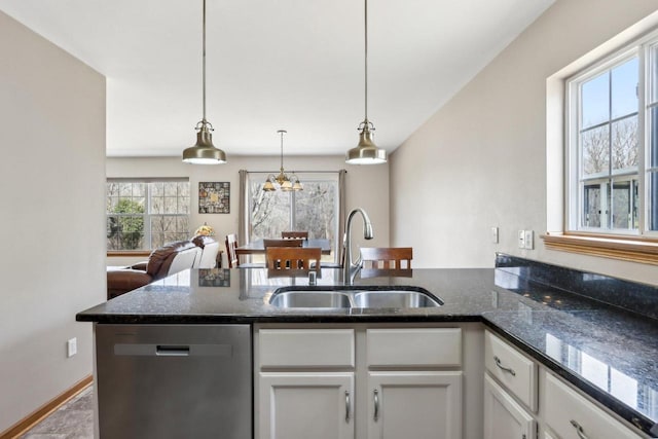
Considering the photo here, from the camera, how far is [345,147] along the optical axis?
19.3 ft

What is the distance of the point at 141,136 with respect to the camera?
199 inches

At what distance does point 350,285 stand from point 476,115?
187 centimetres

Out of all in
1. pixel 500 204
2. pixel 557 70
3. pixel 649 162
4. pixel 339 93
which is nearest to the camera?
pixel 649 162

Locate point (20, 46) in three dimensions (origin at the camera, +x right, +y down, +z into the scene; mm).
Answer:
(-1810, -1012, 2070)

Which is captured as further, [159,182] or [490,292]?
[159,182]

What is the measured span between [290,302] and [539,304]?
1117mm

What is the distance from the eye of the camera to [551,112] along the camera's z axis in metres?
1.88

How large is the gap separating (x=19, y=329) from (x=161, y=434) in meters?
1.39

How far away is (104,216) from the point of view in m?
2.81

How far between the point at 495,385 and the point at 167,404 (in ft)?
3.93

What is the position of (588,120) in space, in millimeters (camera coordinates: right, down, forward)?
(1293, -492, 1761)

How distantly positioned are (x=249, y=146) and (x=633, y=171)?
5.16m

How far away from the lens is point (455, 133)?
328 cm

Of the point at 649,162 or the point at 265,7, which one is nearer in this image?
the point at 649,162

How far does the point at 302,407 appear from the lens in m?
1.32

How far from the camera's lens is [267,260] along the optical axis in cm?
272

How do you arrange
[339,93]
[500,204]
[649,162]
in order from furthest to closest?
[339,93] → [500,204] → [649,162]

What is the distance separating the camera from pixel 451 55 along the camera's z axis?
249cm

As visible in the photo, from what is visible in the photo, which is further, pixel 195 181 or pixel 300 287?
pixel 195 181

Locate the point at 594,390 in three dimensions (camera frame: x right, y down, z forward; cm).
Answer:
(59, 38, 78)

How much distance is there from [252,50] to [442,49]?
1.31 metres

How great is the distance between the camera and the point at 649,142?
1.40 m
